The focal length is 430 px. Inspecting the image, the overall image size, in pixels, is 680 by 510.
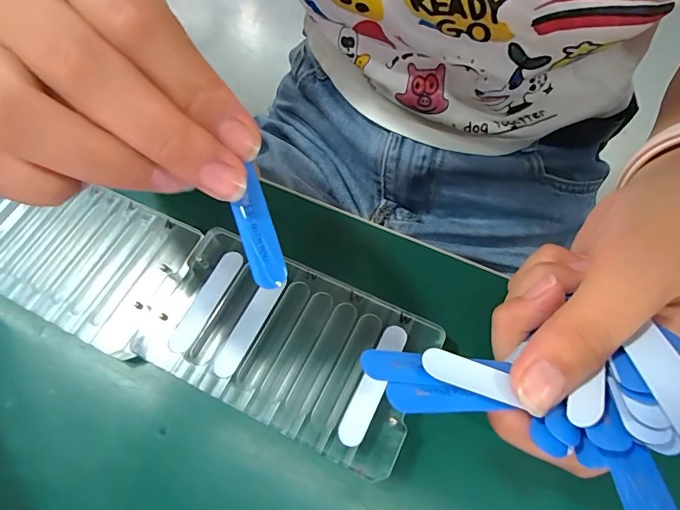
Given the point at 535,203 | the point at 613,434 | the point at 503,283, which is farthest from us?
the point at 535,203

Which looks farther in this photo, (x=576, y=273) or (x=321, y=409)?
(x=321, y=409)

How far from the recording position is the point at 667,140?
0.175m

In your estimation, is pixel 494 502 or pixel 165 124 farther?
pixel 494 502

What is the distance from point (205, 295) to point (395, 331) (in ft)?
0.286

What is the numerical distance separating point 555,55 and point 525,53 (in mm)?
15

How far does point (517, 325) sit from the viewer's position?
0.453 ft

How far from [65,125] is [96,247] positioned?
125 millimetres

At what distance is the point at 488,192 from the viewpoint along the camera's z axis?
0.338 meters

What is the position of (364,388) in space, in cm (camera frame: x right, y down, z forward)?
(1.0, 5.5, 17.6)

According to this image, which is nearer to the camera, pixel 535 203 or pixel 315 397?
pixel 315 397

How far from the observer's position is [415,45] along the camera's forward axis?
0.250 m

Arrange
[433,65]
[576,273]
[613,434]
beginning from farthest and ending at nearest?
[433,65]
[576,273]
[613,434]

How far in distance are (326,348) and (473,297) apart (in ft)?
0.234

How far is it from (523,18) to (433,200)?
6.46 inches

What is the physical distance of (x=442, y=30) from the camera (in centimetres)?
22.6

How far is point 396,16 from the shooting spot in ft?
0.754

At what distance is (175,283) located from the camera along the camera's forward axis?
0.684 feet

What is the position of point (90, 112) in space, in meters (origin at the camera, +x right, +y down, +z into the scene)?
(-0.061, -0.035, 0.109)

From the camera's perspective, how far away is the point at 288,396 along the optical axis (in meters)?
0.178

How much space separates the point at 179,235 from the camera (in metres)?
0.218

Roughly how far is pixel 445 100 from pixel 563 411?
0.223 m

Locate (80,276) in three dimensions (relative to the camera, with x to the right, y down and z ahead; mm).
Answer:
(-124, 10, 213)
